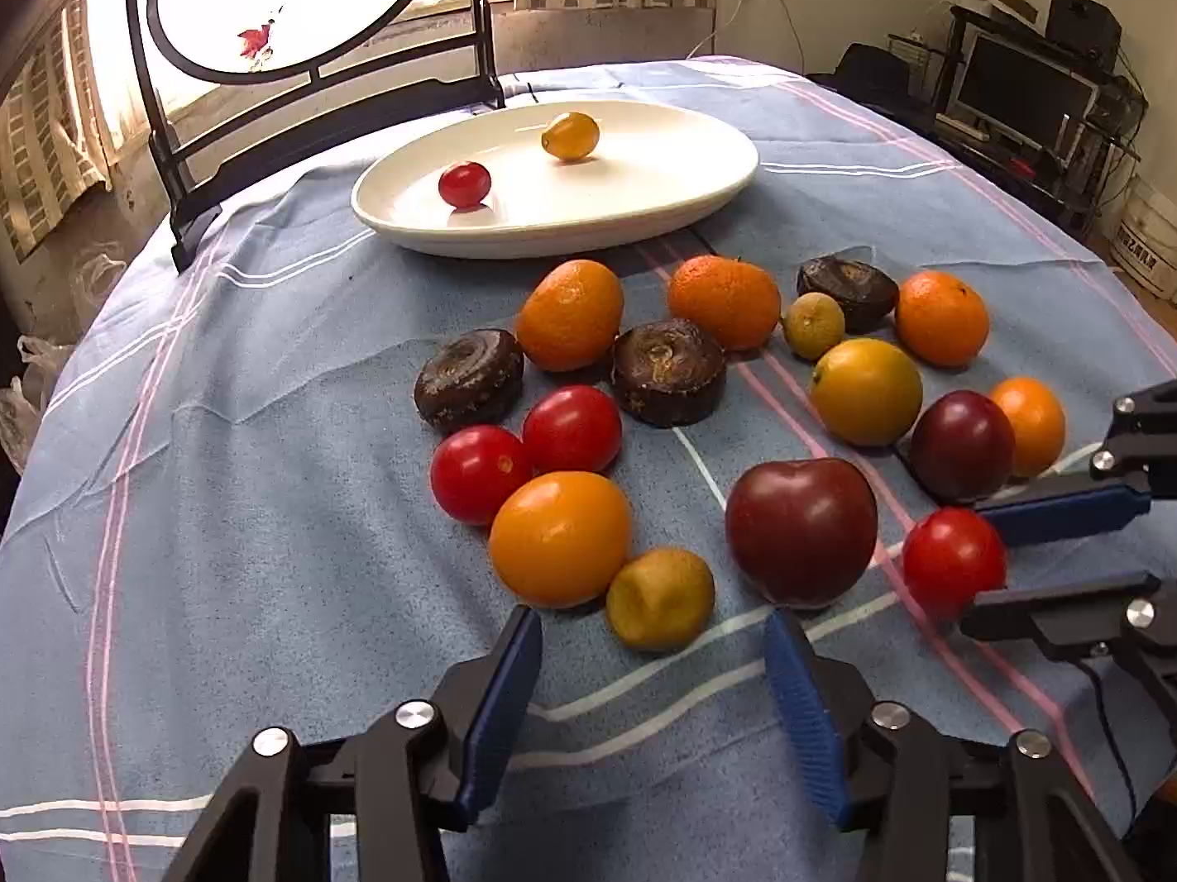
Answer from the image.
Pushing the white plate near (665, 166) to the red tomato near (481, 464) moves it, in depth from the camera, closer
For the red tomato near (481, 464) to get to the white plate near (665, 166), it must be dragged across the image to the right.
The horizontal direction the orange-yellow fruit near (734, 300) must move in the image to reach the red tomato near (481, 464) is left.
Camera depth of the white plate near (665, 166) relative to the orange fruit near (559, 539): farther.
For the red tomato near (481, 464) versus the white plate near (665, 166) in the camera frame, the vertical direction is down.
Sliding the orange-yellow fruit near (734, 300) over to the red tomato near (481, 464) would move it in the image in this vertical direction: down.
the on-screen vertical direction for getting the orange-yellow fruit near (734, 300) to the orange fruit near (559, 539) is down
